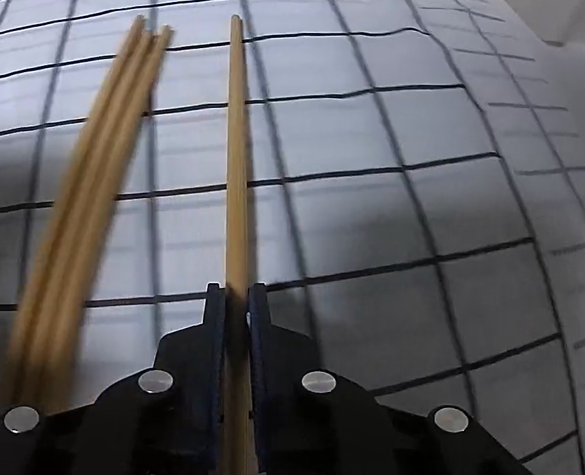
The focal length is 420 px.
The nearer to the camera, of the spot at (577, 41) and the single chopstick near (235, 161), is the single chopstick near (235, 161).
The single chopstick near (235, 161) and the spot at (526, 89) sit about 7 inches from each other.
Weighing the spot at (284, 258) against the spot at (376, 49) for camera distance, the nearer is the spot at (284, 258).
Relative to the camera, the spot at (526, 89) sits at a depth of 8 inches.
